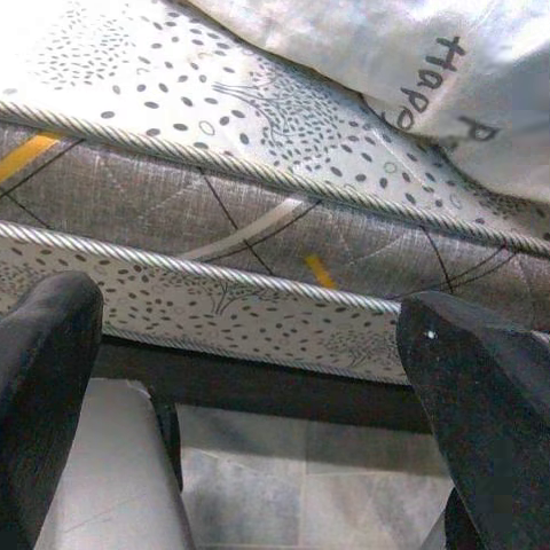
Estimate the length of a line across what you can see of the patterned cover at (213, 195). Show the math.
Actual size ≈ 24.0 cm
Endpoints: (189, 347), (239, 41)
Apparent size = √((239 - 189)² + (347 - 41)²) = 310 px
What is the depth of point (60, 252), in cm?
29.1
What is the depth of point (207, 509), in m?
0.54
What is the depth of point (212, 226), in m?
0.27
